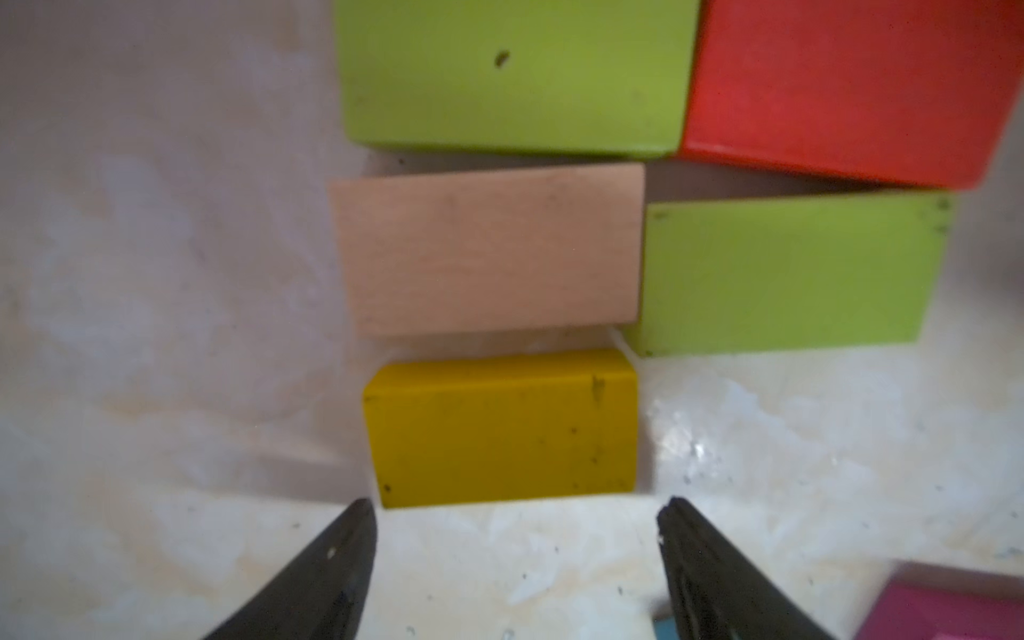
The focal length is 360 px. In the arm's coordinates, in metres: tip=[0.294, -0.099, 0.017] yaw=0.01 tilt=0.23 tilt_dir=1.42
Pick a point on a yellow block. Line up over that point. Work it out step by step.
Yellow block: pixel (501, 426)
Going straight down, the gripper lands at: (516, 496)
Error right in the picture ≈ -0.004 m
Error up in the picture ≈ 0.029 m
Picture right, in the arm's axes = (cos(yaw), sin(yaw)) = (cos(0.01), sin(0.01)) = (1.000, 0.010)
Picture up, in the arm's axes = (-sin(yaw), cos(yaw)) = (-0.010, 1.000)
Move = error right * picture right + error up * picture up = -0.004 * (1.000, 0.010) + 0.029 * (-0.010, 1.000) = (-0.004, 0.029) m
Goal = tip + move = (0.294, -0.099) + (-0.004, 0.029) = (0.290, -0.070) m
Distance to move = sqrt((-0.004)^2 + 0.029^2) = 0.029 m
Lined up before the move (within 0.02 m)? 0.029 >= 0.02, so no
